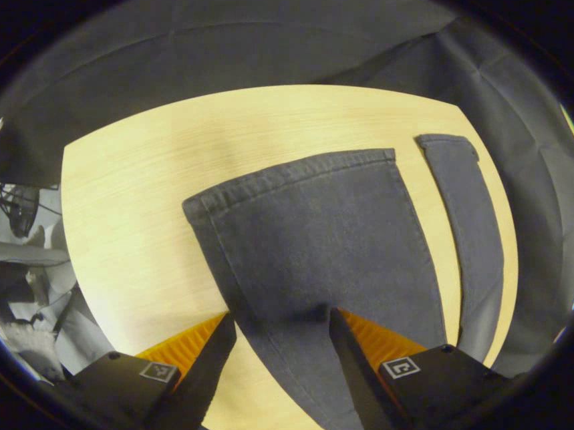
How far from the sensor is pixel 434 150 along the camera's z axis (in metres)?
0.26

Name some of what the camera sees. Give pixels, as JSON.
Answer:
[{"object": "light wooden table", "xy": [138, 213]}]

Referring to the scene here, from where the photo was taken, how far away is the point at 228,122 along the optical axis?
20.9 centimetres

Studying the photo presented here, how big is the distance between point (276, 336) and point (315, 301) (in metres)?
0.05

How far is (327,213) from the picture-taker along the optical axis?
0.20m

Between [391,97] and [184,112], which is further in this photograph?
[391,97]

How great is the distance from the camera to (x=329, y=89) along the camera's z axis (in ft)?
0.86

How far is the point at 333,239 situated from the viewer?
19.3 centimetres

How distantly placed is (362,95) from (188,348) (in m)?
0.39

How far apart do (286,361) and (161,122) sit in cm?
31.4

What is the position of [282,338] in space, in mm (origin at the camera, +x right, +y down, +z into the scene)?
(-2, 125, 161)

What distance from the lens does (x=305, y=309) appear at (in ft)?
0.56

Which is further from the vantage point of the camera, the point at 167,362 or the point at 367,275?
the point at 367,275

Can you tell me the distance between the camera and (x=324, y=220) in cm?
19.6

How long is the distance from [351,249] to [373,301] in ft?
0.22

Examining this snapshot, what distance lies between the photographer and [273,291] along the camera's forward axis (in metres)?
0.17

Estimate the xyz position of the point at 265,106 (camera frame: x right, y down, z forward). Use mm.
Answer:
(-24, -149, 227)

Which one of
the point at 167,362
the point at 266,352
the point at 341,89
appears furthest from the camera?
the point at 341,89
